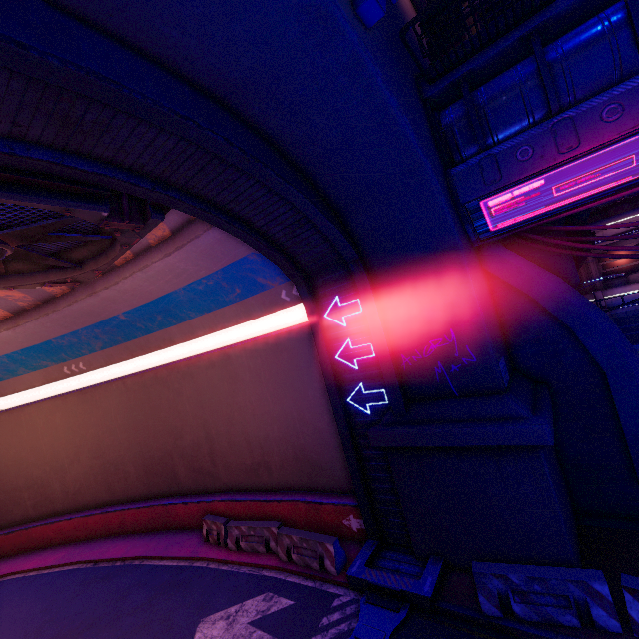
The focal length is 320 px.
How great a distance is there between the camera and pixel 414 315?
8844mm

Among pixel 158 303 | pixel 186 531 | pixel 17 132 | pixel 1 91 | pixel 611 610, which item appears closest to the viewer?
pixel 1 91

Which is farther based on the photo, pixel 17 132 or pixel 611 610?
pixel 611 610

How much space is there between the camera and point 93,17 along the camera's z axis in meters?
4.24

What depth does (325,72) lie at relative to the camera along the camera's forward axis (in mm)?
5637

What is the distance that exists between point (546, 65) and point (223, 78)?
699 centimetres

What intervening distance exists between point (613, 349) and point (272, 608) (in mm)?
11742

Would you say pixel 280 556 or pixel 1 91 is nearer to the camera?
pixel 1 91

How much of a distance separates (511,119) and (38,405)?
2442 centimetres

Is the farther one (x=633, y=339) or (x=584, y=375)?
(x=633, y=339)

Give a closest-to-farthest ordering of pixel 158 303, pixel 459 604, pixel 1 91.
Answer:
1. pixel 1 91
2. pixel 459 604
3. pixel 158 303

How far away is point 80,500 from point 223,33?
2201cm

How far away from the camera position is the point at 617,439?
862 centimetres

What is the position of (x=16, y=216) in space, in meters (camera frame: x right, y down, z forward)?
(-6.56, -2.24, 6.92)

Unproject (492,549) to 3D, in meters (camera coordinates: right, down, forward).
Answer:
(4.35, 5.79, 8.03)

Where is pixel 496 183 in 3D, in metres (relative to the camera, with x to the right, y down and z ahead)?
(4.37, -3.36, 7.87)

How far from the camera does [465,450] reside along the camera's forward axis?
8102 millimetres

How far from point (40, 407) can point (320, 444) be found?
1643cm

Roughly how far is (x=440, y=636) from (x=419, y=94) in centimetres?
1299

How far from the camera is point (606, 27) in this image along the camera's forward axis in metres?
6.57

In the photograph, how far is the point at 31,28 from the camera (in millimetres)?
3734

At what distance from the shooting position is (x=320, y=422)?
11.8 meters

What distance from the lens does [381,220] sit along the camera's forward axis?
8.41 metres
